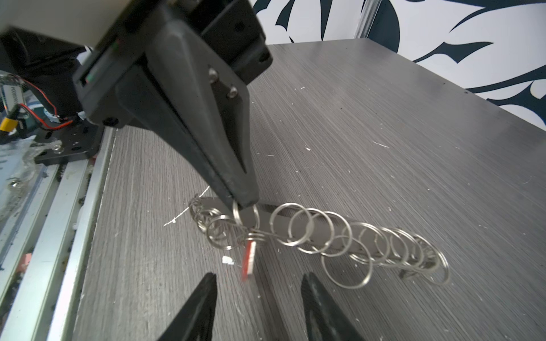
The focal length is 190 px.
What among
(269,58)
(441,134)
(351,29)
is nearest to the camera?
(269,58)

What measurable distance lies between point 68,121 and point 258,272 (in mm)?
315

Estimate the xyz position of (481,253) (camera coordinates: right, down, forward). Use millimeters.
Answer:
(223, 76, 193)

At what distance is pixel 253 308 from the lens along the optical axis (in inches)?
5.99

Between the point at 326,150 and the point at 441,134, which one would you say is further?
the point at 441,134

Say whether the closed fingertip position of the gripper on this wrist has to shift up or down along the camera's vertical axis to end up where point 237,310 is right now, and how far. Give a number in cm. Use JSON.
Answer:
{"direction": "down", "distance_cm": 5.1}

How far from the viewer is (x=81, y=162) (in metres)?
0.236

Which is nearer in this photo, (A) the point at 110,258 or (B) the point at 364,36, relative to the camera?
(A) the point at 110,258

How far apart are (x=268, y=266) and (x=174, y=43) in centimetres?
16.5

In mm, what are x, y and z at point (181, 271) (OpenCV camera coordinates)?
(-69, 81, 166)

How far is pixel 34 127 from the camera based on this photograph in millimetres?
254

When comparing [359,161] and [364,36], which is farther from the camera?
[364,36]

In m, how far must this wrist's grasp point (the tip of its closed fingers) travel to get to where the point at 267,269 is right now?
0.082

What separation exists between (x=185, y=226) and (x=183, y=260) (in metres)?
0.032

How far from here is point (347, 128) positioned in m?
0.313

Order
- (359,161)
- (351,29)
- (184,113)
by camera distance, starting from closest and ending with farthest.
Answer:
(184,113) < (359,161) < (351,29)

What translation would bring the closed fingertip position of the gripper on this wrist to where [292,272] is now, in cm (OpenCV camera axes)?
(2.9, 3.3, 7.6)

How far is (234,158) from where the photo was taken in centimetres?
9.5

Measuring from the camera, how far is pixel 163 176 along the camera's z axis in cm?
23.1

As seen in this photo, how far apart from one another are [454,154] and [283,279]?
319 millimetres

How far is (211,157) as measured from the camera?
0.289ft

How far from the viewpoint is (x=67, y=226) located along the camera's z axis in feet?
0.609

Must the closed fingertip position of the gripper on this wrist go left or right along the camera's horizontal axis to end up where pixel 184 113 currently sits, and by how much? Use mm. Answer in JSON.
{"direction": "left", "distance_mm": 33}

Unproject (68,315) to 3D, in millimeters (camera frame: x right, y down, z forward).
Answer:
(-145, 101, 143)

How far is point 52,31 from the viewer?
0.077 metres

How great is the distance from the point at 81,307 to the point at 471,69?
0.768m

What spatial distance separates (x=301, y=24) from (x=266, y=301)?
719 mm
